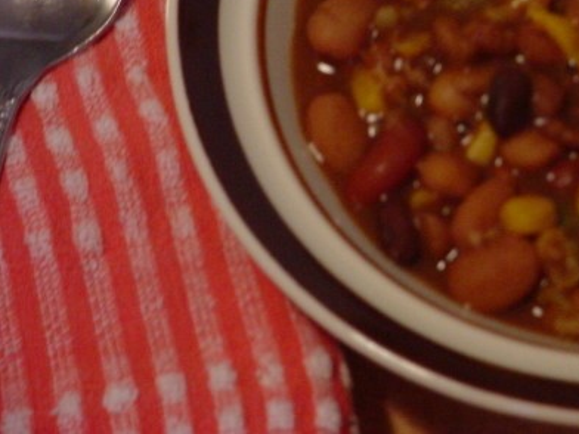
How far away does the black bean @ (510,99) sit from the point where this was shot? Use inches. Estimated at 10.8 in.
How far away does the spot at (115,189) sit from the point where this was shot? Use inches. Estimated at 11.1 in.
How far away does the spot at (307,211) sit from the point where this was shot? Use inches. Estimated at 10.4 in.
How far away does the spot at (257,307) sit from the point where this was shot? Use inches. Estimated at 10.6 in.
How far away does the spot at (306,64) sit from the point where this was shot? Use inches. Estimated at 11.4 in.
